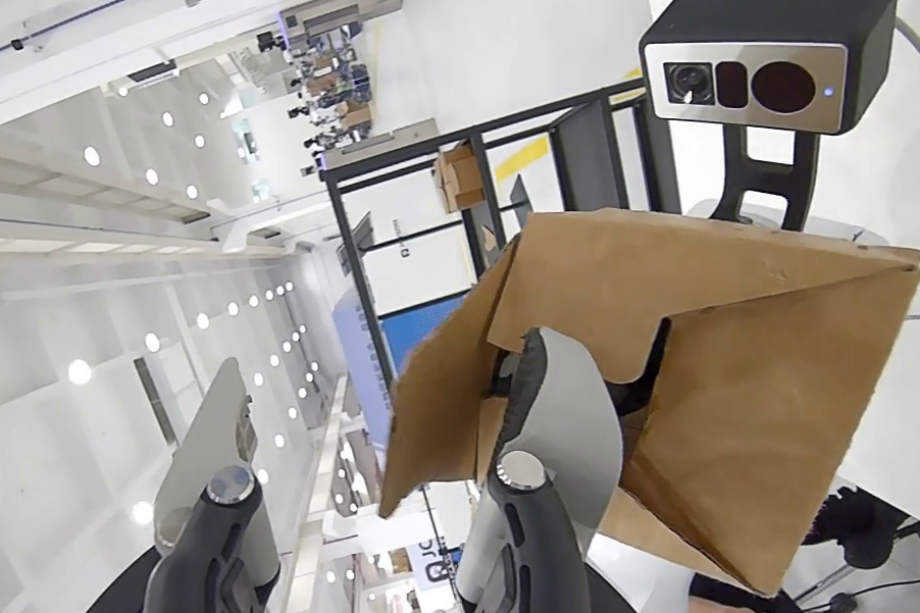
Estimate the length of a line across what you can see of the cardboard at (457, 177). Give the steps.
True size ≈ 16.5 cm
Endpoints: (448, 150), (468, 207)
Size in pixels = √((468 − 448)² + (207 − 150)²) = 60 px
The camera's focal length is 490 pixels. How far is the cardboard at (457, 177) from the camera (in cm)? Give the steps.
Depth = focal length × true size ÷ size in pixels = 490 × 16.5 ÷ 60 = 134.8 cm
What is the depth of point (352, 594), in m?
5.196
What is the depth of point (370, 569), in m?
5.370
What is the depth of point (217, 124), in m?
5.623
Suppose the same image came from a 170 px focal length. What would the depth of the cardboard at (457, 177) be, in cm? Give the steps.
Depth = focal length × true size ÷ size in pixels = 170 × 16.5 ÷ 60 = 46.8 cm
